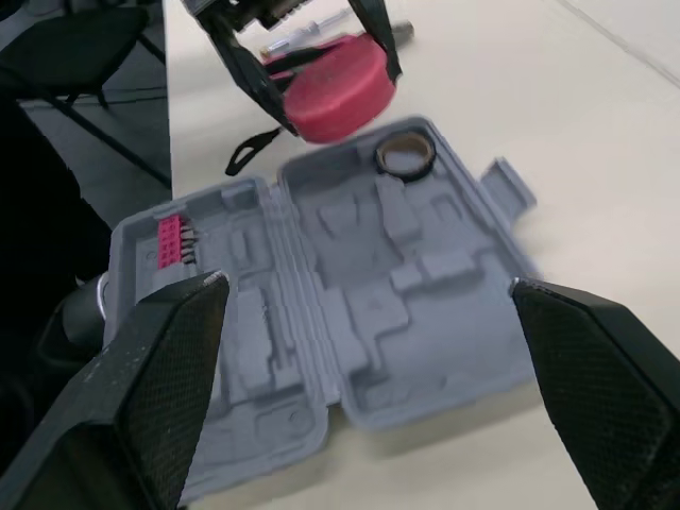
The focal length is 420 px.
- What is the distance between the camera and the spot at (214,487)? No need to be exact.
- The photo places the spot at (214,487) at a depth of 19 centimetres.
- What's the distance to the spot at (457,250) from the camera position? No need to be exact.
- Along the camera's viewing axis, the spot at (457,250) is 24 centimetres out.
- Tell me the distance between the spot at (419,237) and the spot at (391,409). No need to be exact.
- A string stretched from the spot at (419,237) to the spot at (391,409) would measure 10 centimetres.
